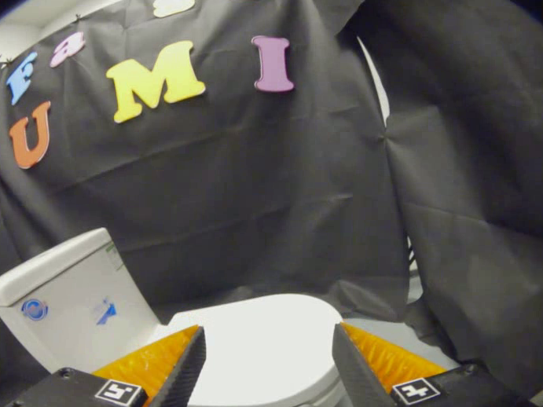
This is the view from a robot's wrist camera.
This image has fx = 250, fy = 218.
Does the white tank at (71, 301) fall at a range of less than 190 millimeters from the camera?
no

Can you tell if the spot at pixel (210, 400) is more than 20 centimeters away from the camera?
yes

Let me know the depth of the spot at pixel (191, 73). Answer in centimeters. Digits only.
83.5

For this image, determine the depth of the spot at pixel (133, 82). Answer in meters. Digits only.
0.805

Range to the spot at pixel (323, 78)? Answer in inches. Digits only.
35.0

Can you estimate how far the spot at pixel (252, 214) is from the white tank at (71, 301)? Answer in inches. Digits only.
31.7

